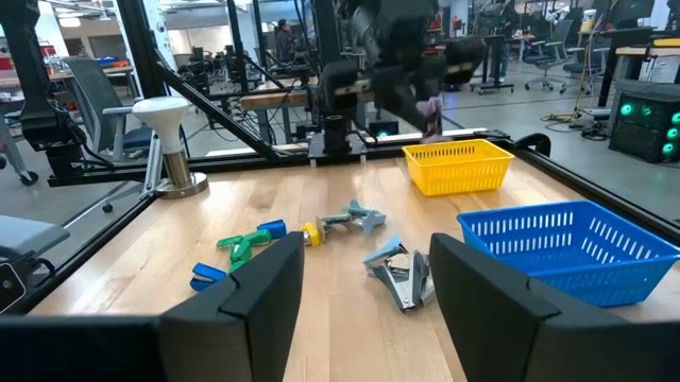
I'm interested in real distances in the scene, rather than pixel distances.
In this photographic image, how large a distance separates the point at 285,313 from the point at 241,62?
6.416ft

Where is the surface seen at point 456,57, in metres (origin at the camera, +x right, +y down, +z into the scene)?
(0.135, -0.152, 0.397)

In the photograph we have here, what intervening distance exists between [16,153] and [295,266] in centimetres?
416.3

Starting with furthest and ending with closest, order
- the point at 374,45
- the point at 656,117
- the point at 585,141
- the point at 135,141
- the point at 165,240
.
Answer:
1. the point at 585,141
2. the point at 656,117
3. the point at 135,141
4. the point at 165,240
5. the point at 374,45

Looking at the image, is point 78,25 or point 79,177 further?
point 78,25

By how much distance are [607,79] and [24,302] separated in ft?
14.858

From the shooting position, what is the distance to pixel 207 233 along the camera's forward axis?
503 mm

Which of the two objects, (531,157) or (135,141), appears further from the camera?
(135,141)

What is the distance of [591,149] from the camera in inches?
121.21

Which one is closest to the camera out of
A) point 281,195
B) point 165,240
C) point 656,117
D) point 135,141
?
point 165,240

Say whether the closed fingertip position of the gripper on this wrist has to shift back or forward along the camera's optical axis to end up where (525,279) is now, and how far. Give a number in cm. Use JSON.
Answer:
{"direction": "back", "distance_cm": 3.7}

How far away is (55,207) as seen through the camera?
7.980 ft

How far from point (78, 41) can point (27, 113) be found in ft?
12.011

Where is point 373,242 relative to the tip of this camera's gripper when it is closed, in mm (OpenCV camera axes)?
(34, 49, 335)

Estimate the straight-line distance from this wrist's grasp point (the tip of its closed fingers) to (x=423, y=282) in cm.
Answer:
25.0

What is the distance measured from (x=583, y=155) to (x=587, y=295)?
3.296 meters

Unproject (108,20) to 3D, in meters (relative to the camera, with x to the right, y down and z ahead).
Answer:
(-2.317, -1.708, 3.452)

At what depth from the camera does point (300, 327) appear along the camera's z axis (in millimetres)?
320

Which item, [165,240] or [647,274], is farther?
[165,240]

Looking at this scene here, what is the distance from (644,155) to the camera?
275.6 cm

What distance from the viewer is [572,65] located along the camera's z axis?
3887 millimetres

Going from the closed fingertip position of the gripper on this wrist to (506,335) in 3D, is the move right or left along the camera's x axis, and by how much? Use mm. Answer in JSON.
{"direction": "right", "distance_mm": 22}

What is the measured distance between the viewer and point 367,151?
74.3 cm

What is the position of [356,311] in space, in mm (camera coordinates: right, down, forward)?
(17, 117, 333)

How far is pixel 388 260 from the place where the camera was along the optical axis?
370mm

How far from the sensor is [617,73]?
337.1 cm

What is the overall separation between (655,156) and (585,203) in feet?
10.474
